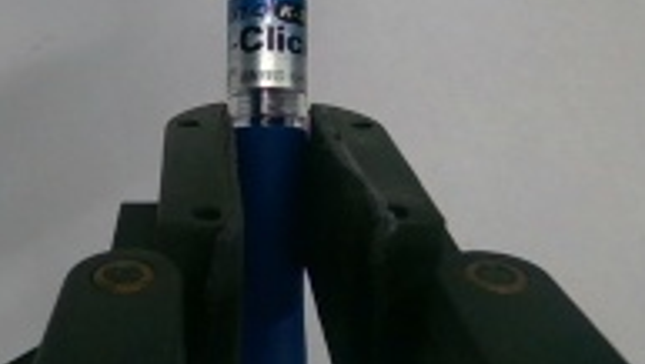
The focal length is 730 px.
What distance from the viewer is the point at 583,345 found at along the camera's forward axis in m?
0.07

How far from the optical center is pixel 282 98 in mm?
101

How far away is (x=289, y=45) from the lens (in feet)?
0.33

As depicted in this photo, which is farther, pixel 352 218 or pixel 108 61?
pixel 108 61

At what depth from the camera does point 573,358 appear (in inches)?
2.65

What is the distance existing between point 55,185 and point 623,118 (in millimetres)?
166

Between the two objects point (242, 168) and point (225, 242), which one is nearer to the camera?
point (225, 242)

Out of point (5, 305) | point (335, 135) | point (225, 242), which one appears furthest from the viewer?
point (5, 305)

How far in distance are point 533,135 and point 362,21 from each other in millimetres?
60

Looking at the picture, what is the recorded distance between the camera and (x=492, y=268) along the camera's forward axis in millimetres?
80

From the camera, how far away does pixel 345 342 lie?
8.9 cm

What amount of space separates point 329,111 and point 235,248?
1.41 inches

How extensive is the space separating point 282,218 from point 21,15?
3.30 inches

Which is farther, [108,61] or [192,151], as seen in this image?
[108,61]

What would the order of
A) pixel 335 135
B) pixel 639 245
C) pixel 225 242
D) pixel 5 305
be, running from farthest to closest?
pixel 639 245 → pixel 5 305 → pixel 335 135 → pixel 225 242

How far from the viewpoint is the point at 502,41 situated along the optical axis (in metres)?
0.21

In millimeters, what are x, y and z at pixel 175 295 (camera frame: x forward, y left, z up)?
(70, 15, -11)

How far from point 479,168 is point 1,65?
124 mm

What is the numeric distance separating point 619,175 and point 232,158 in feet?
0.54

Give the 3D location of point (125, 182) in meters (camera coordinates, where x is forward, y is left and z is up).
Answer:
(0.154, 0.043, 0.000)

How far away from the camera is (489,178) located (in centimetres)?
20.2

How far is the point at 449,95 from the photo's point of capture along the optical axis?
19.8 cm

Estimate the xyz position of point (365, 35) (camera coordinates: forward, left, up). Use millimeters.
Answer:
(187, -10, 38)
